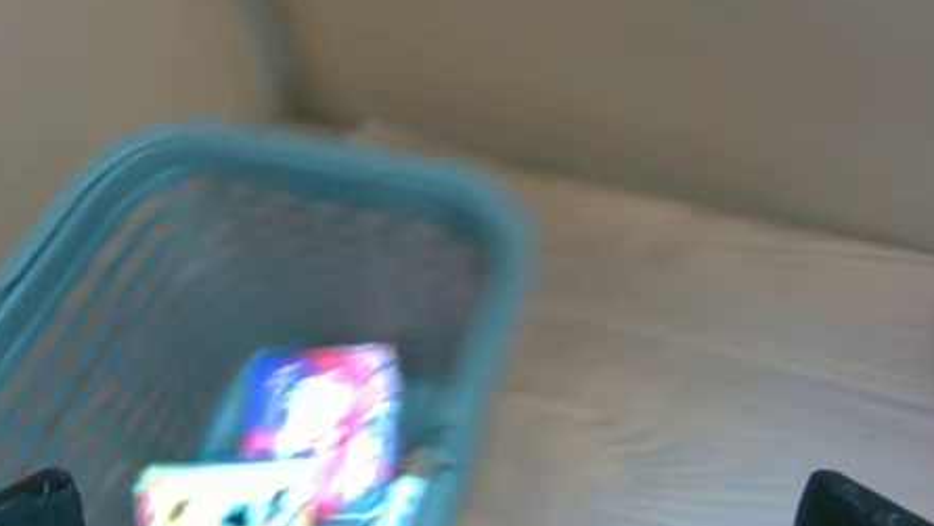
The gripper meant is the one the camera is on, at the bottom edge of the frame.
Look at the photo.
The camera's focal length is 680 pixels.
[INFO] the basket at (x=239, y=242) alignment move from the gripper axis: 14.1 cm to the left; 13.6 cm down
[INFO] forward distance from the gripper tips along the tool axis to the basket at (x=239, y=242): 39.8 cm
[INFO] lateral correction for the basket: Left
